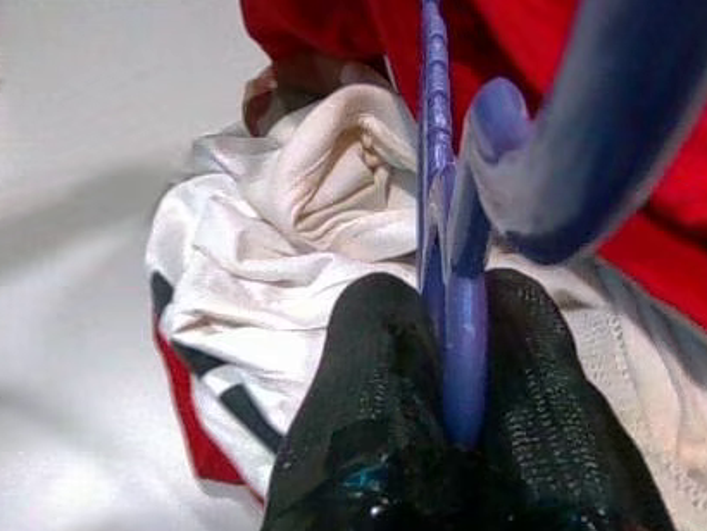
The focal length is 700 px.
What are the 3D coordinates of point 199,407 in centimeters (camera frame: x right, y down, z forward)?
(-5.3, 4.9, 24.3)

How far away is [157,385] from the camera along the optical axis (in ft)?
0.931

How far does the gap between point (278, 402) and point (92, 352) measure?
11.8cm

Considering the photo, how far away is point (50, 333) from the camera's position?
31.6 centimetres

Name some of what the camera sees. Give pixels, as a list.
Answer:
- purple bar (438, 188)

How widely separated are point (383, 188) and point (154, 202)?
0.178 metres

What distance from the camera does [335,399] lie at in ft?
0.216

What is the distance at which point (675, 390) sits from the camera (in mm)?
199

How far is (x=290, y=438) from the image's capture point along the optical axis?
66 mm

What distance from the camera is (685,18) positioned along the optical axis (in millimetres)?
38

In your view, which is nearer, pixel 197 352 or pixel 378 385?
pixel 378 385

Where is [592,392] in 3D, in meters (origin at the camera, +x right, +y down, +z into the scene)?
(0.023, 0.012, 0.067)

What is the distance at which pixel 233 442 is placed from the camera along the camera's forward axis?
22.8 centimetres

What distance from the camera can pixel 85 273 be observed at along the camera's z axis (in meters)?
0.352

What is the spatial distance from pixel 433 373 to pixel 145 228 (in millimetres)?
335

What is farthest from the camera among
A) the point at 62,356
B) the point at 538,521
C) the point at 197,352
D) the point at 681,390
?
the point at 62,356

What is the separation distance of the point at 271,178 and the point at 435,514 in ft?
0.774
